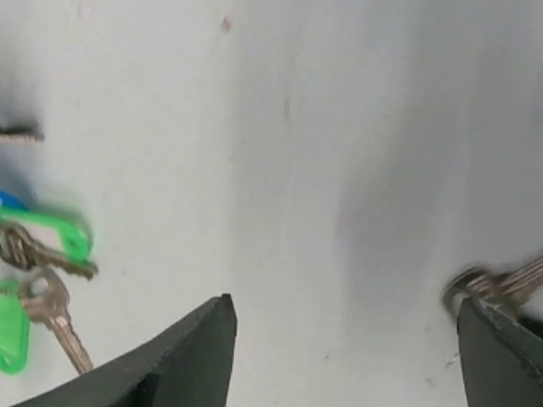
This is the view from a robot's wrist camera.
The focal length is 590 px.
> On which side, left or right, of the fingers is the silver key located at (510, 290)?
Right, as far as I can tell.
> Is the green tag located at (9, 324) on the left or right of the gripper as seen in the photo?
I'd say left.
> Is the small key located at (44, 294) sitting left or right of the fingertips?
Left, no doubt.
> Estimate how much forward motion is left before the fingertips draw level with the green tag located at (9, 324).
Approx. 2.2 inches.
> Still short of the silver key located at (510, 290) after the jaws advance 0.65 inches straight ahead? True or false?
True
